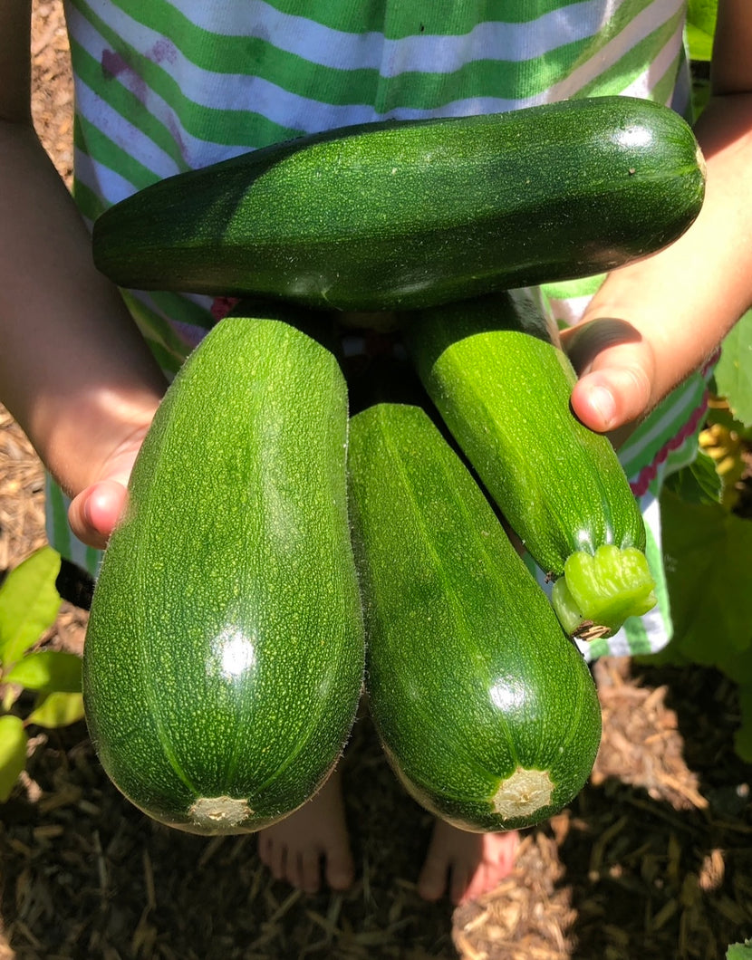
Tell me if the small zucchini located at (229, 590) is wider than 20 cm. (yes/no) no
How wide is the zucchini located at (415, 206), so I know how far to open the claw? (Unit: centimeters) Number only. 6.9
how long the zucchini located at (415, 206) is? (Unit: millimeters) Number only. 237
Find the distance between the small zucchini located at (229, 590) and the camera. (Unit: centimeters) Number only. 45.2
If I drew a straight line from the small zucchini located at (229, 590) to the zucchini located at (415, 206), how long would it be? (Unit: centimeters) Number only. 16.3
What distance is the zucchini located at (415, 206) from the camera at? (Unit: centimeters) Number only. 49.4
